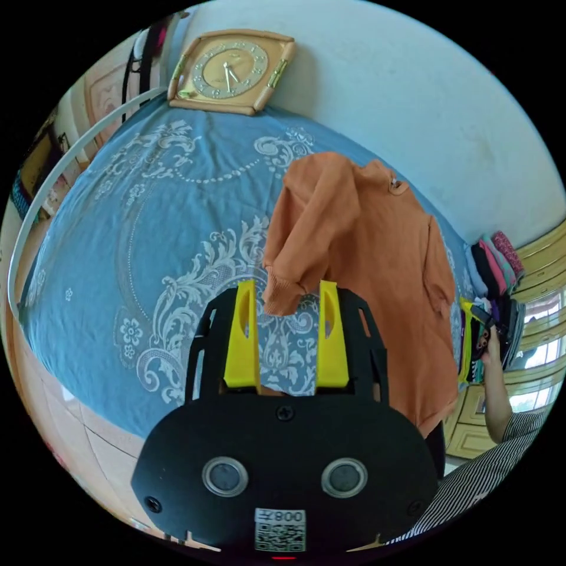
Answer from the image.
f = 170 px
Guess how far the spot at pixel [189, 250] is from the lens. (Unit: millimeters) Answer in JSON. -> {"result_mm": 316}
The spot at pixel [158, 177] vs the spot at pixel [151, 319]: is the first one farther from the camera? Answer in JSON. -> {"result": true}
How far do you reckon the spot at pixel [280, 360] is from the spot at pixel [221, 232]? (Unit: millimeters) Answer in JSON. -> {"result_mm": 307}
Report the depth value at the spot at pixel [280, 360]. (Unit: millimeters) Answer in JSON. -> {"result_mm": 321}
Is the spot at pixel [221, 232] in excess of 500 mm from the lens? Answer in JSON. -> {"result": false}
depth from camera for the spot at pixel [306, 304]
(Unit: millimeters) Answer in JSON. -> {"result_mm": 366}
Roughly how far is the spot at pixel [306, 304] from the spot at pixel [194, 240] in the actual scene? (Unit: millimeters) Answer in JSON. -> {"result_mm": 287}
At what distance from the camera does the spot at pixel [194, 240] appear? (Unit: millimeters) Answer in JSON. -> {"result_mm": 324}
